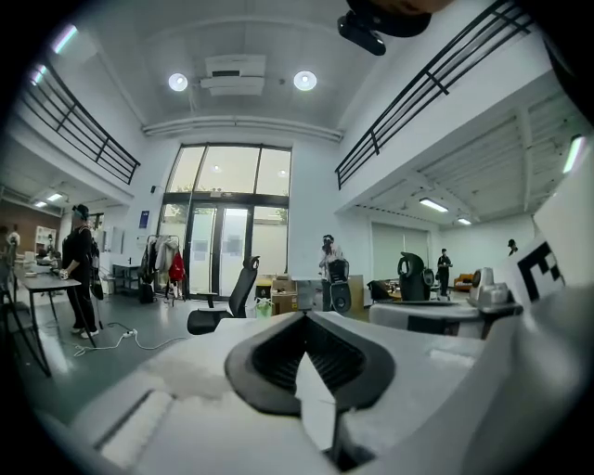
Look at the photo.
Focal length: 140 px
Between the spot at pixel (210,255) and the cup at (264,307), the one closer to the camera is the cup at (264,307).
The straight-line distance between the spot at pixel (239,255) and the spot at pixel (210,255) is 2.4 feet.
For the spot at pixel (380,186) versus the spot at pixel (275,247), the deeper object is the spot at pixel (275,247).
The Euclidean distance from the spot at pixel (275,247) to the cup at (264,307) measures 9.1 feet.
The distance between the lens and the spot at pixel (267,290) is 9.8 feet.
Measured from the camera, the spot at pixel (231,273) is 10.2 feet away.
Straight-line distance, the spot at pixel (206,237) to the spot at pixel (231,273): 3.5 feet.
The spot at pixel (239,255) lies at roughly 10.5 feet from the camera.
